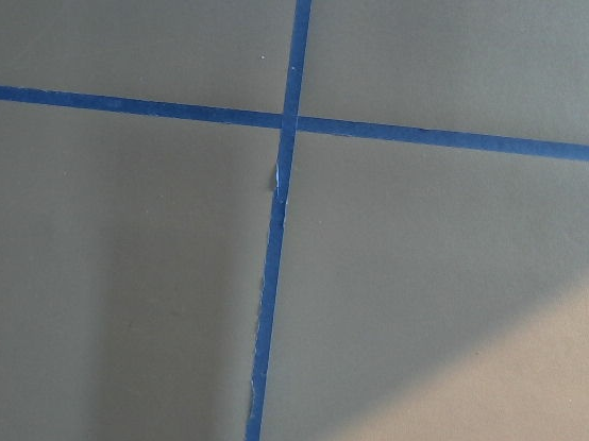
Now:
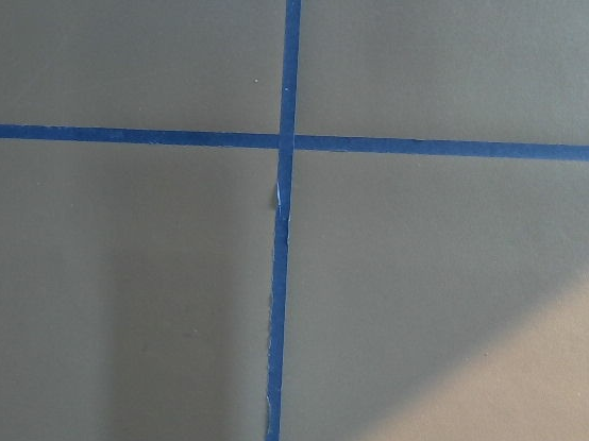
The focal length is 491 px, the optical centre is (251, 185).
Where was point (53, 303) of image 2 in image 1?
[40, 272]
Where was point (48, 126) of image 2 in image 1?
[45, 91]
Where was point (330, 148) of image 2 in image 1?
[333, 131]
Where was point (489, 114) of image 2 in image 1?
[500, 107]
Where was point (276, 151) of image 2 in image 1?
[278, 131]
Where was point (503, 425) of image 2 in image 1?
[490, 426]
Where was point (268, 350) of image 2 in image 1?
[256, 334]
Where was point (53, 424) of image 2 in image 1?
[33, 395]
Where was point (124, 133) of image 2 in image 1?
[123, 102]
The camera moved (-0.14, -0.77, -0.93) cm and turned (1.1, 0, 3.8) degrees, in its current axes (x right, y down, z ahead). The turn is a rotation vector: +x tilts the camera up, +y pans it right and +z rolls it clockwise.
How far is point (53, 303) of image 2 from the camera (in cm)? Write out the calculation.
Same point in image 1: (40, 272)
Lens distortion: small
Without the rotation = (40, 272) rotated by (-1.1, 0, -3.8) degrees = (46, 296)
Parallax in x = 46 − 53 = -7 px, too small to triangulate
Estimated depth ≈ 35.4 cm
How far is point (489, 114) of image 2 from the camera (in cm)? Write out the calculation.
Same point in image 1: (500, 107)
Lens distortion: small
Without the rotation = (500, 107) rotated by (-1.1, 0, -3.8) degrees = (494, 100)
Parallax in y = 100 − 114 = -14 px
Pixels from centre = 100 − 185 = -85 px
Depth = (focal length × move down − pixels from centre × move ahead) ÷ parallax = (491 × (-0.77) − (-85) × (-0.93)) ÷ (-14) = (-378.07 − 79.05) ÷ (-14) = -457.12 ÷ (-14) = 32.7 cm
